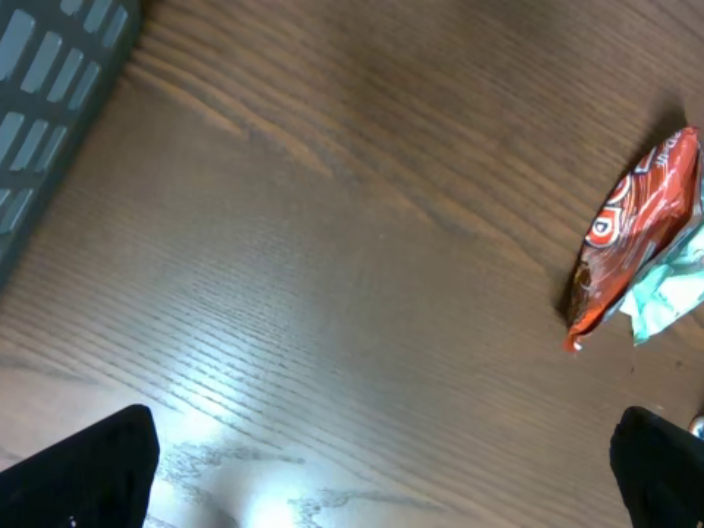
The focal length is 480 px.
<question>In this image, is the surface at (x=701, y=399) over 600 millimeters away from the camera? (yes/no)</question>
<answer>No.</answer>
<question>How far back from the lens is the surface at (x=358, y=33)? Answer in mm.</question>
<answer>Roughly 306 millimeters from the viewpoint.</answer>
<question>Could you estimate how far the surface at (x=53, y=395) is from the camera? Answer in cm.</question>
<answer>The camera is 31.6 centimeters from the surface at (x=53, y=395).</answer>
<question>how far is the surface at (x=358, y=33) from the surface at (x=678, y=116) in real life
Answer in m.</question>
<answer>approx 0.232 meters</answer>
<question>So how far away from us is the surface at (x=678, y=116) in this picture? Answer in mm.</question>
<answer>321 millimeters or so.</answer>
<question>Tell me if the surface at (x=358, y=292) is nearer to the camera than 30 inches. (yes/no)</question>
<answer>Yes.</answer>
